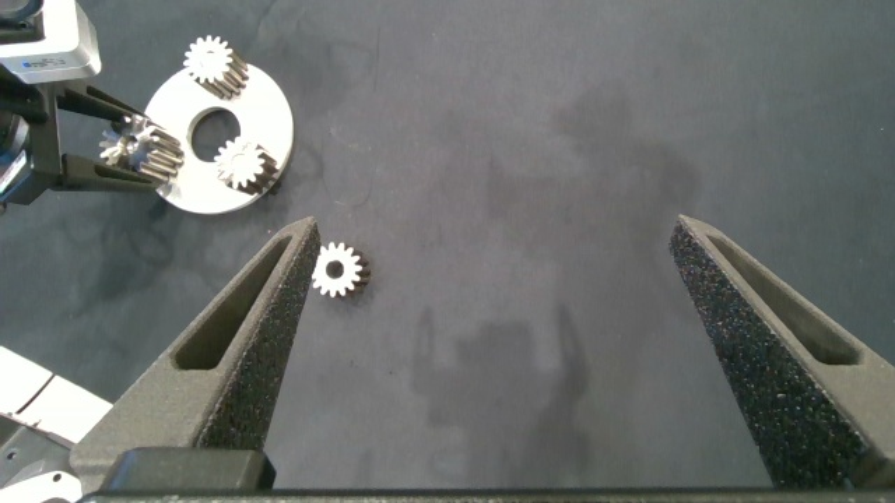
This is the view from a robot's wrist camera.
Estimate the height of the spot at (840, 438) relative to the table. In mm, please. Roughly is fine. 283 mm
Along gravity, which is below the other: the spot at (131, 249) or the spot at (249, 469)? The spot at (131, 249)
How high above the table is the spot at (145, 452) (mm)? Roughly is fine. 299 mm
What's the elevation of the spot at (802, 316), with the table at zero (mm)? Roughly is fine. 265 mm
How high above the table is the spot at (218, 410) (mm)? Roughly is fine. 291 mm
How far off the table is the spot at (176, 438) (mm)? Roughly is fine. 296 mm
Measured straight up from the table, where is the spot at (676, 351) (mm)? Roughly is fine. 0 mm
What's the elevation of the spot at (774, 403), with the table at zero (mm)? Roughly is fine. 268 mm
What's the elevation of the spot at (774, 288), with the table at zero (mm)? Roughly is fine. 260 mm
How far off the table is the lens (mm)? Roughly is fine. 360 mm
